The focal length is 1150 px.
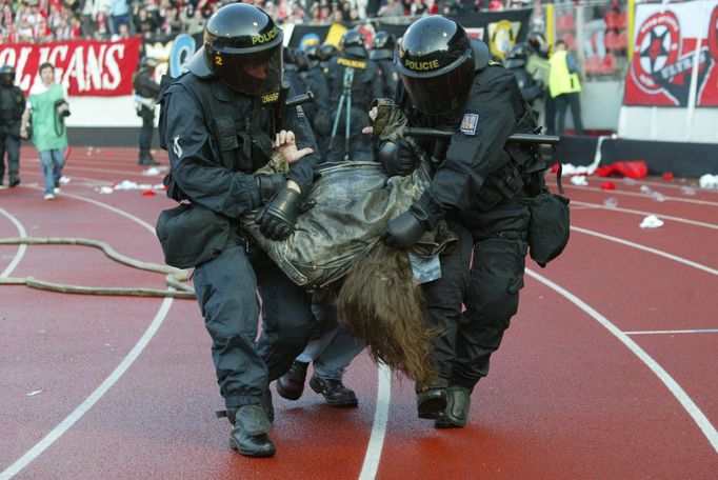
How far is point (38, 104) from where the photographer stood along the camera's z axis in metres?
16.2

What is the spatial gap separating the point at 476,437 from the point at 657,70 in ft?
43.7

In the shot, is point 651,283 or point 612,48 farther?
point 612,48

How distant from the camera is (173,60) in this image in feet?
82.9

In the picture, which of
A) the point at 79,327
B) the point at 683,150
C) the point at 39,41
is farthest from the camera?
the point at 39,41

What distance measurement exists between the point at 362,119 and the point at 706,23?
18.8 feet

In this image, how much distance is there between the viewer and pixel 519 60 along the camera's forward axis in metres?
17.7

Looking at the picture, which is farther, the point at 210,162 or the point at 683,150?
the point at 683,150

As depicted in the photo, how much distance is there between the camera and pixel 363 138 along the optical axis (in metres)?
14.2

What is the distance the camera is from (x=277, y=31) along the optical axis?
16.5 feet

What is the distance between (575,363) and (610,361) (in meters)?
0.21

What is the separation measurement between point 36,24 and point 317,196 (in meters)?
27.9

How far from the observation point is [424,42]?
494cm

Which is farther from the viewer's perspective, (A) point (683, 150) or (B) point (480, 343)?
(A) point (683, 150)

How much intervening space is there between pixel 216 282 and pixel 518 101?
5.22ft

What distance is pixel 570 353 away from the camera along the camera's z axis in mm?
6879

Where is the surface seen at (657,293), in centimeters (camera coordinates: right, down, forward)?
(228, 41, 876)

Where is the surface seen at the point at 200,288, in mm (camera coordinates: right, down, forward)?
(-689, 213, 4988)

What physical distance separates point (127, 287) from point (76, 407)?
3421 mm

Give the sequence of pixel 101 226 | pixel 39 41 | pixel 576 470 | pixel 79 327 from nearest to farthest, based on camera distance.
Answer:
pixel 576 470 → pixel 79 327 → pixel 101 226 → pixel 39 41

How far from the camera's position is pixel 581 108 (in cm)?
1939

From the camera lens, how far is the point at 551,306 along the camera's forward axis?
831cm

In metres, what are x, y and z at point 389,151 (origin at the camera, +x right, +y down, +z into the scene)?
(0.13, -0.40, 5.12)
